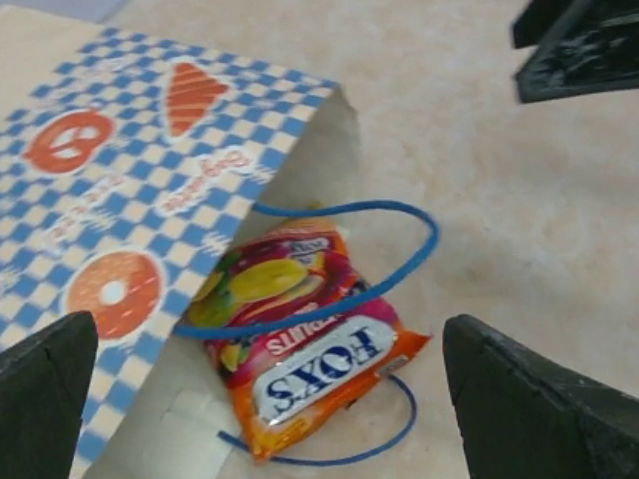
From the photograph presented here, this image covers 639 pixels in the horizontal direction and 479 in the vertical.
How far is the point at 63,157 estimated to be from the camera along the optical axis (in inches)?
12.65

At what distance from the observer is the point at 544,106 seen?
53.4 centimetres

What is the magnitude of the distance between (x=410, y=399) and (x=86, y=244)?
0.723 ft

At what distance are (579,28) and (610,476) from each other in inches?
7.24

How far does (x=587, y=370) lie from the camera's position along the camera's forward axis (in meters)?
0.39

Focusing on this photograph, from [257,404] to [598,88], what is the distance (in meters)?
0.25

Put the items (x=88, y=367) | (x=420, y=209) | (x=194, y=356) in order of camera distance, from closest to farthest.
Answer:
1. (x=88, y=367)
2. (x=194, y=356)
3. (x=420, y=209)

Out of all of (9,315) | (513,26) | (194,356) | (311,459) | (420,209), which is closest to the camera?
(9,315)

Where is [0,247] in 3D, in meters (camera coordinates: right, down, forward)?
(-0.161, 0.004, 0.289)

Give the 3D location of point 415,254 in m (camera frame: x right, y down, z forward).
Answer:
(0.070, 0.011, 0.455)

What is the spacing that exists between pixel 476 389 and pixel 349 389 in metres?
0.24

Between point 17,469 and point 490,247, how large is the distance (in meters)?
0.40

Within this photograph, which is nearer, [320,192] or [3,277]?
[3,277]

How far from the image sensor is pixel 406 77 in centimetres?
57.3

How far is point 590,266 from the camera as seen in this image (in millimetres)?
437

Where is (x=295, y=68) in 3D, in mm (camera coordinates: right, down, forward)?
(-24, -169, 597)

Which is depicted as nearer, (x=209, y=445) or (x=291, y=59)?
(x=209, y=445)

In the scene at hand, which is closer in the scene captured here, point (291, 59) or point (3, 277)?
point (3, 277)

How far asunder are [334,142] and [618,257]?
0.22 m

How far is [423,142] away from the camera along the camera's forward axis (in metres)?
0.52

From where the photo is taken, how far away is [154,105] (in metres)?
0.34

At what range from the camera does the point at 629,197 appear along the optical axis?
469 millimetres

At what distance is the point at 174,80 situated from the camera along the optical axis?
14.19 inches
